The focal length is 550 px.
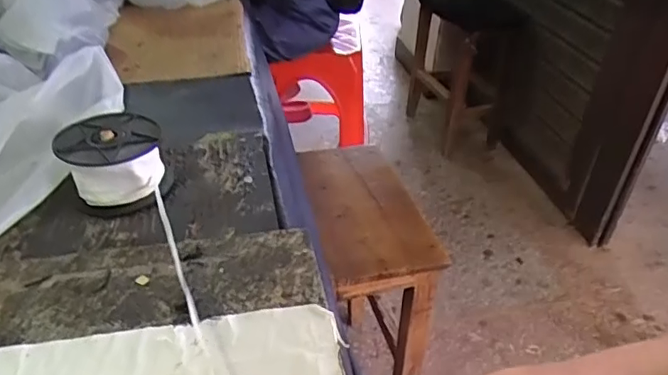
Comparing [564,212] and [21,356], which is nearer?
[21,356]

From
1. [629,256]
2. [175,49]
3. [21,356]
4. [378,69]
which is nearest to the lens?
[21,356]

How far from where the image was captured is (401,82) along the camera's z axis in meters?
2.53

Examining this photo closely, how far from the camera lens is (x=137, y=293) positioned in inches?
16.46

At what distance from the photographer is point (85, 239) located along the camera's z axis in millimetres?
471

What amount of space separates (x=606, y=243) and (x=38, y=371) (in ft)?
5.30

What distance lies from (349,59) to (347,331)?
2.373 feet

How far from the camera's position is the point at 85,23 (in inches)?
28.87

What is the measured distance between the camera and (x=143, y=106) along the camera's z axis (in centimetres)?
70.5

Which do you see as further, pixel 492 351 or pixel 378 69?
pixel 378 69

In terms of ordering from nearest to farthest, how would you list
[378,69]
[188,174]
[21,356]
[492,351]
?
[21,356] → [188,174] → [492,351] → [378,69]

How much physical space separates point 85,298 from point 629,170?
56.56 inches

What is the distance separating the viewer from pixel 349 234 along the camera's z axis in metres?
0.84

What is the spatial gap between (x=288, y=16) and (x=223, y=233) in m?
0.97

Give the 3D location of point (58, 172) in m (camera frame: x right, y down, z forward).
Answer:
(-0.250, -0.014, 0.499)

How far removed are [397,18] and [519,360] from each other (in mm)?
2004

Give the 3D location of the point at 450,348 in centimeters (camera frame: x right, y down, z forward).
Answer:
(27.7, 38.3, 130.7)

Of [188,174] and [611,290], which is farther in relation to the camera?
[611,290]

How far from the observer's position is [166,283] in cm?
42.7

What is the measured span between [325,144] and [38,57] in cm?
144.4

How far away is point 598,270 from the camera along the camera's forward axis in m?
1.56

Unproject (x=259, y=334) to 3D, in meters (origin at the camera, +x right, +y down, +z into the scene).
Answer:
(-0.053, 0.104, 0.390)

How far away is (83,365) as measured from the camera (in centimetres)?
36.4
